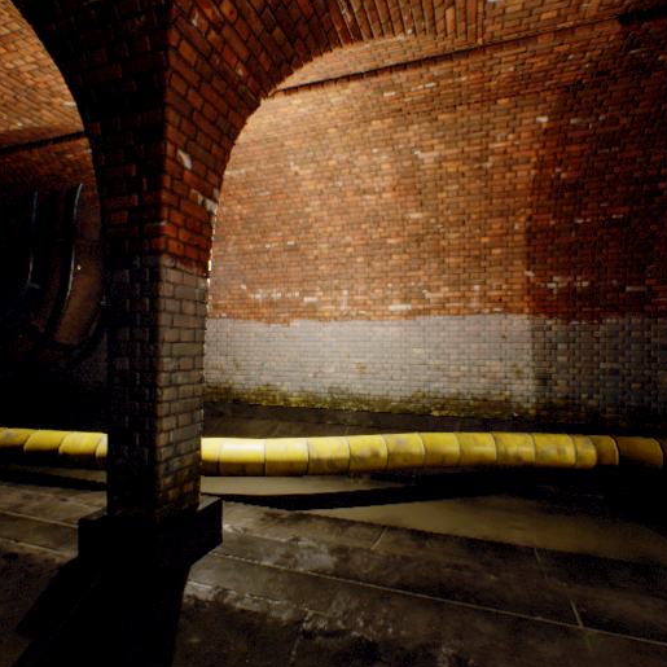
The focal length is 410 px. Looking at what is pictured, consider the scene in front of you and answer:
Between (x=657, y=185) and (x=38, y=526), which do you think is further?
(x=657, y=185)

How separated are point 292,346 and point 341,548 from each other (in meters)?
5.21

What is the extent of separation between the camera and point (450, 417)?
667 centimetres

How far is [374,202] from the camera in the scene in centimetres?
668

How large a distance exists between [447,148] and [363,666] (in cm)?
588

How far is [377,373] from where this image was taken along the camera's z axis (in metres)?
7.17

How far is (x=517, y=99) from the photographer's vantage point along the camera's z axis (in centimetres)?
505

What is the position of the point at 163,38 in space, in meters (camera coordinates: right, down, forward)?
(-0.95, -1.65, 2.34)

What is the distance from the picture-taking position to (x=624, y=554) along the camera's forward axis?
144 inches

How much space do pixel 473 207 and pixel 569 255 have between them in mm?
1574

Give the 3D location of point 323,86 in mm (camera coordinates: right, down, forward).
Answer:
(-121, -2820, 4770)

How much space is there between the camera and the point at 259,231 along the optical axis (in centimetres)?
753

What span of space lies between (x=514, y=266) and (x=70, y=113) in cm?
659

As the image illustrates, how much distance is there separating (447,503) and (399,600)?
2926 mm

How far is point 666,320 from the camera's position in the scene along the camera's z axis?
5883mm

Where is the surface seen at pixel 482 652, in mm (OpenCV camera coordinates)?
(644, 1379, 1779)

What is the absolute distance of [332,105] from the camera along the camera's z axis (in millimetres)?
5075

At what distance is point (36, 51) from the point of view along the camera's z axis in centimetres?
433

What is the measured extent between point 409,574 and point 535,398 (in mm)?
4809

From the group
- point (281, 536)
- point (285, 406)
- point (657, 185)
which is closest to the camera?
point (281, 536)

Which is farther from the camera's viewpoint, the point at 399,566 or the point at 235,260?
the point at 235,260

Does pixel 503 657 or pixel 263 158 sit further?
pixel 263 158

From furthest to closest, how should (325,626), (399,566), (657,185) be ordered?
1. (657,185)
2. (399,566)
3. (325,626)
